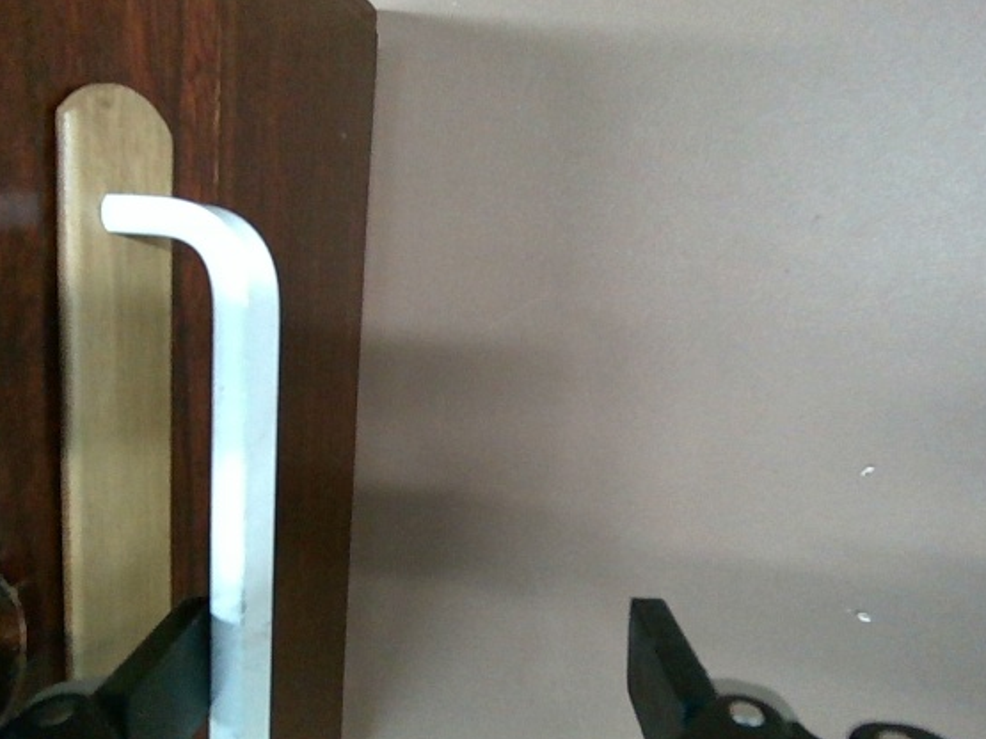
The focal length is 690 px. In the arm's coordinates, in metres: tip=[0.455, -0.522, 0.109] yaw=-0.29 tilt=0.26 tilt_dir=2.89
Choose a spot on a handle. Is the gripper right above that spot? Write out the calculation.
Handle: pixel (228, 246)
Spot straight below the gripper: (519, 498)
Offset right in the picture ≈ -0.027 m
Offset up in the picture ≈ 0.091 m
Picture right, in the arm's axes = (cos(yaw), sin(yaw)) = (cos(-0.29), sin(-0.29)) = (0.958, -0.286)
Picture up, in the arm's axes = (-sin(yaw), cos(yaw)) = (0.286, 0.958)
Move = offset right × picture right + offset up × picture up = -0.027 × (0.958, -0.286) + 0.091 × (0.286, 0.958) = (0.000, 0.095) m
Target = tip + move = (0.455, -0.522) + (0.000, 0.095) = (0.455, -0.427) m
Distance to move = √(0.000² + 0.095²) = 0.095 m
Lined up (within 0.02 m)? 0.095 ≥ 0.02, so no
